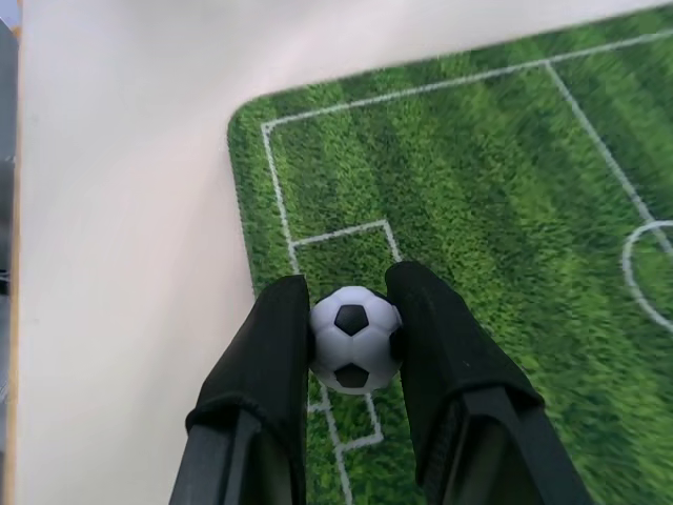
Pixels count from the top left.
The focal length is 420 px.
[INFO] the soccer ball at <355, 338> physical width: 0.6 inches
